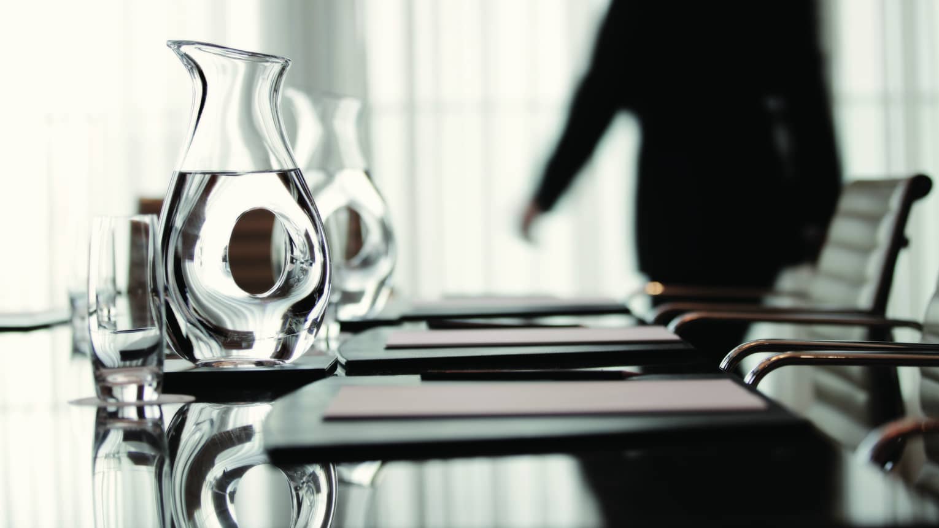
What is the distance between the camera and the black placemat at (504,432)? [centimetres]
Somewhere near 99.5 centimetres.
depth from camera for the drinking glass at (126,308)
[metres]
Roughly 1.141 metres from the viewpoint.
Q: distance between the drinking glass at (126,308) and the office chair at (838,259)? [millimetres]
About 1548 millimetres, straight-line.
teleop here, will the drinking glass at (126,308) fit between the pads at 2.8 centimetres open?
no
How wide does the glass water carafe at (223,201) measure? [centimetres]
13.5 centimetres
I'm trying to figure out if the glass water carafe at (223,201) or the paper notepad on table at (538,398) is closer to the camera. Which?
The paper notepad on table is nearer the lens.
